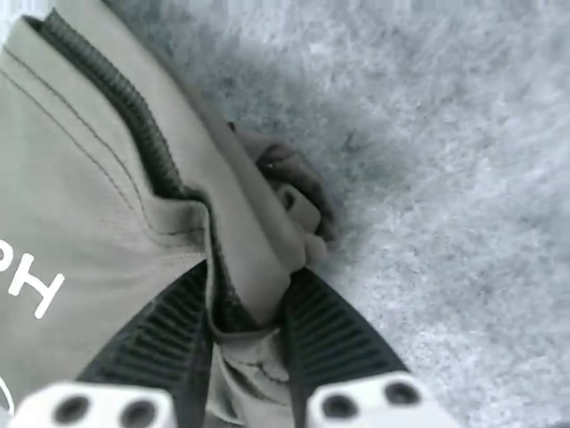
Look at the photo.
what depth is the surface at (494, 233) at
About 128 mm.
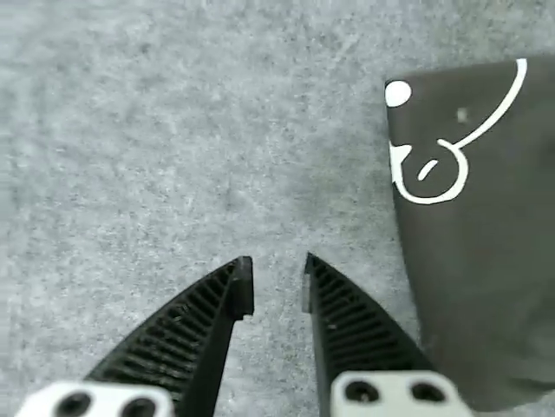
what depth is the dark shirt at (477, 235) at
About 171 mm.
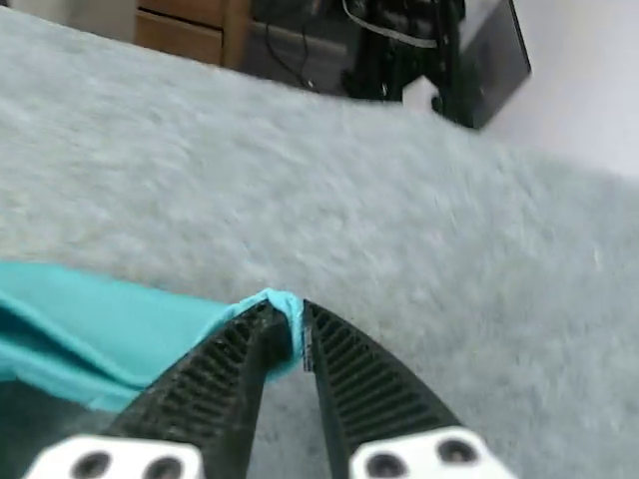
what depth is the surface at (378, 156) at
About 215 mm.
